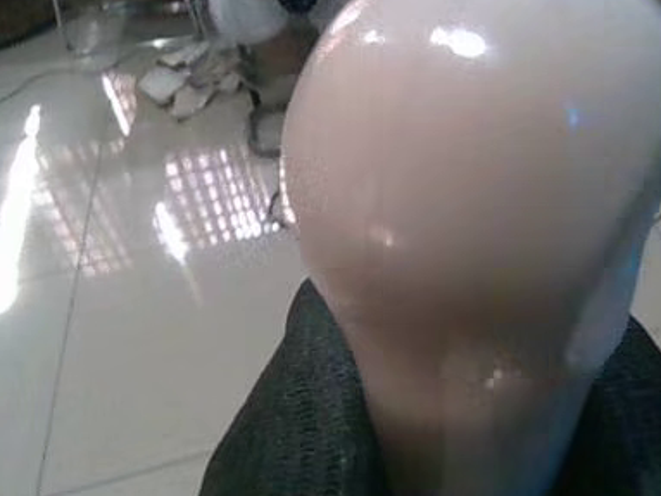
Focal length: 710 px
Prompt: Tell me the distance between the camera and the surface at <164, 242>. Answer in cm. Format: JSON
Response: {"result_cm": 133}

Prompt: Tell me the distance between the camera and the surface at <187, 246>. Answer in cm. Format: JSON
Response: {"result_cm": 131}

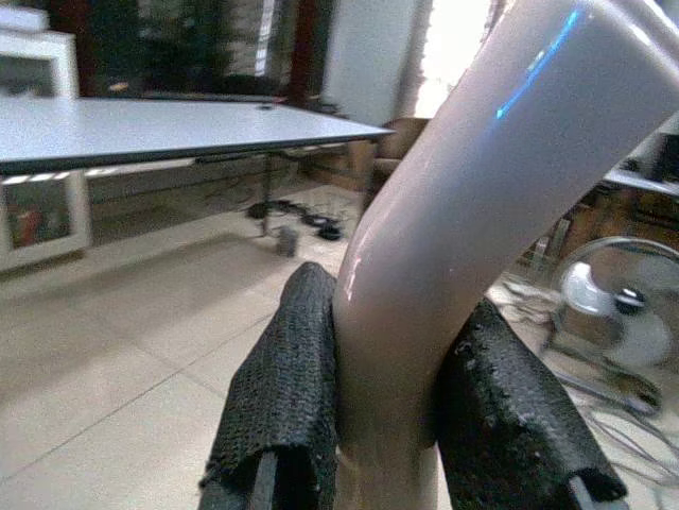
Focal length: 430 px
Prompt: Tell me the distance between the camera and the surface at <570, 283>. Answer in cm. Format: JSON
Response: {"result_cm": 135}

Prompt: Tell me the distance between the camera and the surface at <379, 249>. Answer in cm. Format: JSON
Response: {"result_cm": 7}

